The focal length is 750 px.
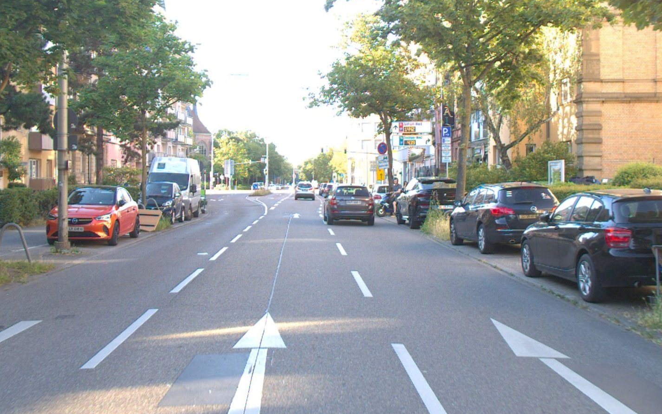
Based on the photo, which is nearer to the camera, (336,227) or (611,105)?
(336,227)

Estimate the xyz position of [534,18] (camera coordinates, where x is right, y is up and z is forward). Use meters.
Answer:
(5.27, 4.64, 19.47)

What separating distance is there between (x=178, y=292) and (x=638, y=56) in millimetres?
31017

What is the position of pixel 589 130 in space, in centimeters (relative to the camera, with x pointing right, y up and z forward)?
(1206, 343, 3541)

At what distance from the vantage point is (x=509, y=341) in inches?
300

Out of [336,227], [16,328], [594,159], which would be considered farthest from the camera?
[594,159]

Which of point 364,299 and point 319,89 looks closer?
point 364,299

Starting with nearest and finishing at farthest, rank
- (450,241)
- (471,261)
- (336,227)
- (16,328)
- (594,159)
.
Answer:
(16,328)
(471,261)
(450,241)
(336,227)
(594,159)

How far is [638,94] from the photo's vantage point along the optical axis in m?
35.6

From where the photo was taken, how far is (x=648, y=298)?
8.54m

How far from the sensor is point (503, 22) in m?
22.1

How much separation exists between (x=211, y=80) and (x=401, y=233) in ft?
30.6

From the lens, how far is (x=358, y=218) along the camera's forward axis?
87.4 ft

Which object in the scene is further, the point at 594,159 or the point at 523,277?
the point at 594,159

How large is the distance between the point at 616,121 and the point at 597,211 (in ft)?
87.2

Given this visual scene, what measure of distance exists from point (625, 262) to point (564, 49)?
30.4 metres

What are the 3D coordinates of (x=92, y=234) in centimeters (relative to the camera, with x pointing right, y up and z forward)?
(-593, -66, 1849)

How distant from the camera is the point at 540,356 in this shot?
7059 millimetres

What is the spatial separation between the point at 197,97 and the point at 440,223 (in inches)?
353

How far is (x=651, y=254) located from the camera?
9.45 metres

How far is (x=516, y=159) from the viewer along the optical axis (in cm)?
3581

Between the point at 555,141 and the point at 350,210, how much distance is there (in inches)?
689

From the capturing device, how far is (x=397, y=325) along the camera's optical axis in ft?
27.4
